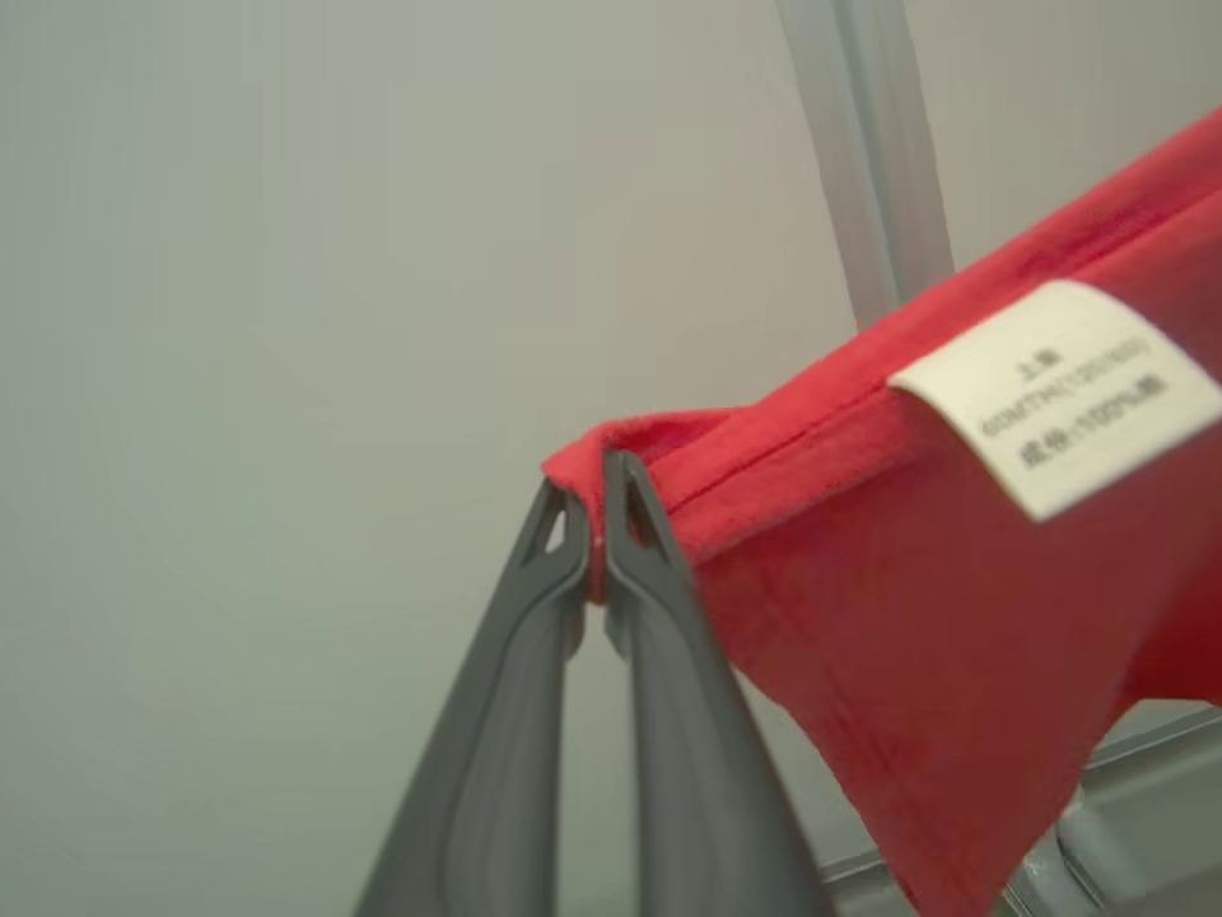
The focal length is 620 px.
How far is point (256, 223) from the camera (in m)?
0.362
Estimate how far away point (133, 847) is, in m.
0.470
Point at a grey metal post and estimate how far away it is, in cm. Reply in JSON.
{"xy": [868, 167], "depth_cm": 36.5}
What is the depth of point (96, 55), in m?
0.342
